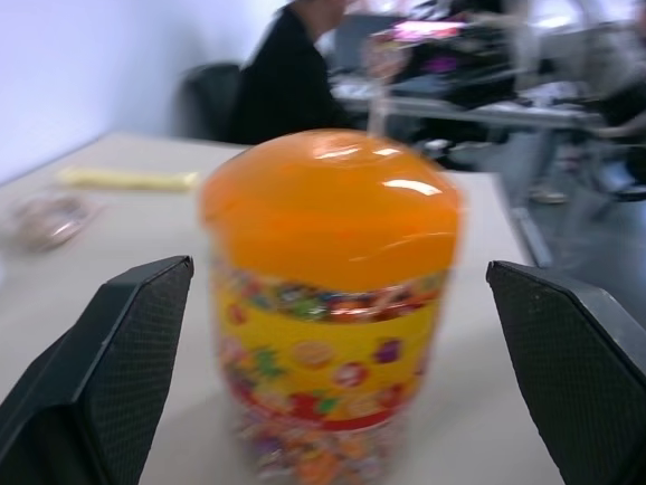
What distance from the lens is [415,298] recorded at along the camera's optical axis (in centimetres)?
17.1

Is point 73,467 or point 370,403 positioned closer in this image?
point 73,467

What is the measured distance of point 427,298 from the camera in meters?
0.176

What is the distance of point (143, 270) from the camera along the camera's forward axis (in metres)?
0.085

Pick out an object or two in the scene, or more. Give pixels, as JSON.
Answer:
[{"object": "person", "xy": [284, 72]}]

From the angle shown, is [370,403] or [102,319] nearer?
[102,319]

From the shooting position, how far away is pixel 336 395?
18.2 cm

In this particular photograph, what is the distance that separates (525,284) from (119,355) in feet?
0.244

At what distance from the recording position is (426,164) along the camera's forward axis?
19.8cm

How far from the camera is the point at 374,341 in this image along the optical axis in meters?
0.171

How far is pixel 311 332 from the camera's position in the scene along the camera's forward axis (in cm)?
16.6

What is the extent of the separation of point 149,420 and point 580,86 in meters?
0.417

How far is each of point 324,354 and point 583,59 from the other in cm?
34.3

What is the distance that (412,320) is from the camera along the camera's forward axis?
0.177 meters

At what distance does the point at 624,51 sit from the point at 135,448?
0.432 meters

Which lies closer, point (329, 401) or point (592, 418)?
point (592, 418)

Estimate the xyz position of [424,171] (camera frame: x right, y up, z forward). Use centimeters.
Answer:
(4.3, 3.0, 19.0)

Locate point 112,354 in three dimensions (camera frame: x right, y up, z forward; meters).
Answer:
(-0.030, -0.016, 0.061)
